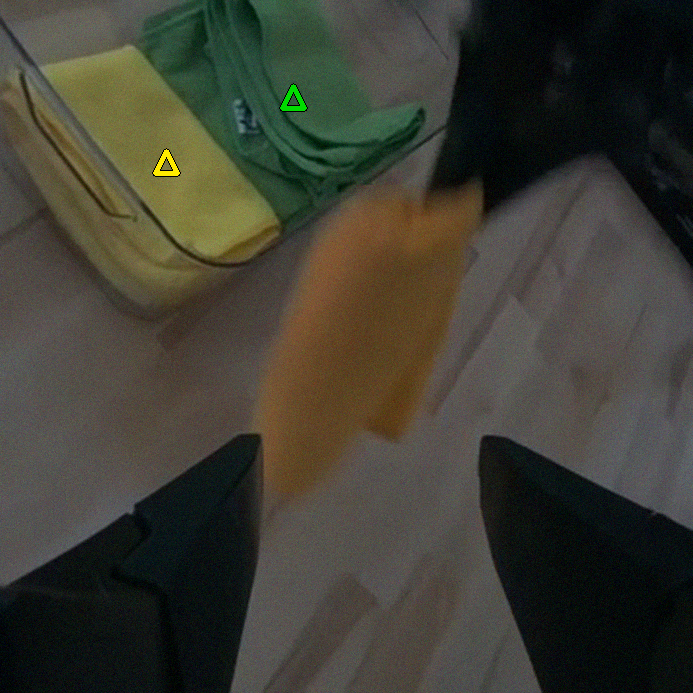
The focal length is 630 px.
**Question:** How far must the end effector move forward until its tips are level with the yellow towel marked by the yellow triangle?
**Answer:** about 26.9 cm

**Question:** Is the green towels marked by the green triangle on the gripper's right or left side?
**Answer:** left

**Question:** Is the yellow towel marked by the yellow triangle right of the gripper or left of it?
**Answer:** left

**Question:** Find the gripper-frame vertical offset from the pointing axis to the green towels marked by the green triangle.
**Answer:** up: 7.3 cm

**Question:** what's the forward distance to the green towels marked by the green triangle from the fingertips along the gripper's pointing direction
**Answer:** about 32.7 cm

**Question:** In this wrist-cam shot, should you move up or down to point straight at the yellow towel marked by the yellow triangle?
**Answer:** up

